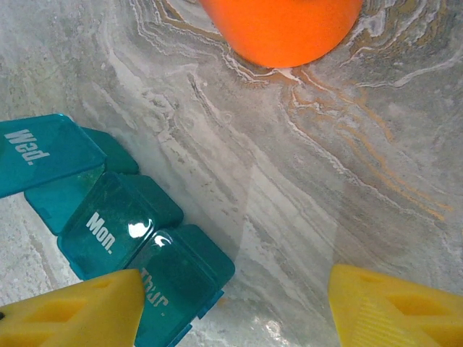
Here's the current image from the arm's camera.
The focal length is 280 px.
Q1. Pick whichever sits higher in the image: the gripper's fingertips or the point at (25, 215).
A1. the point at (25, 215)

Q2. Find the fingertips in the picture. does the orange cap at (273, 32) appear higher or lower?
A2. higher

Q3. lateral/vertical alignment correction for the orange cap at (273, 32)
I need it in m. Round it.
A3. right: 0.01, up: 0.07

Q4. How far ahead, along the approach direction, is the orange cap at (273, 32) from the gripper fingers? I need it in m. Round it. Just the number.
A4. 0.02

